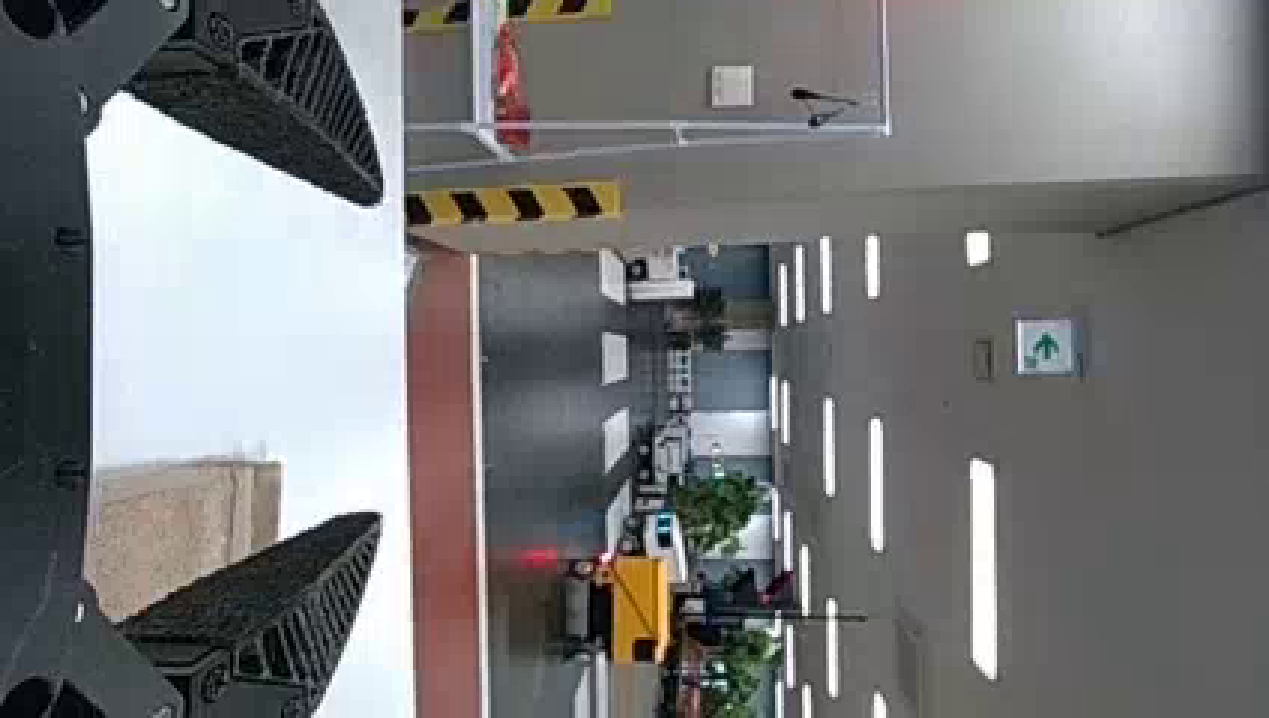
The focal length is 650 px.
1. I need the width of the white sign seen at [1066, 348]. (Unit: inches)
Roughly 9.6 in.
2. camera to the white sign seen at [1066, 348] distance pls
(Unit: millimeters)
Roughly 2752 mm from the viewpoint.
